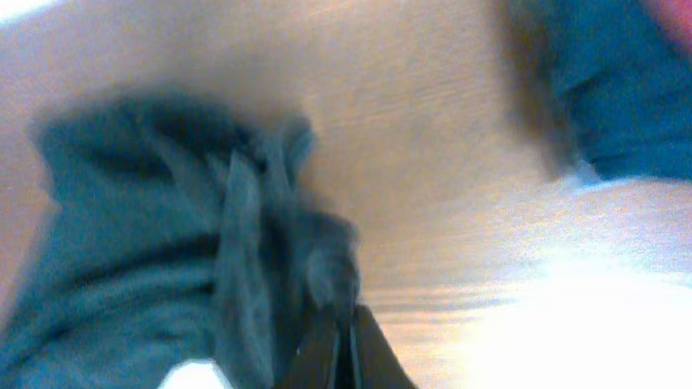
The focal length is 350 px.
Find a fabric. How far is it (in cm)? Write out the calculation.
Position in the image: (147, 296)
Endpoints: (177, 92), (179, 363)
Size in the image = sqrt((179 - 177)^2 + (363 - 92)^2) = 271 px
True size ≈ 27.8 cm
Depth = focal length * true size / size in the image = 350 * 27.8 / 271 = 35.9 cm
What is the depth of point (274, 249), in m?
0.324
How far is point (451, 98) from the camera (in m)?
0.297
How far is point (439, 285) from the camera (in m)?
0.291
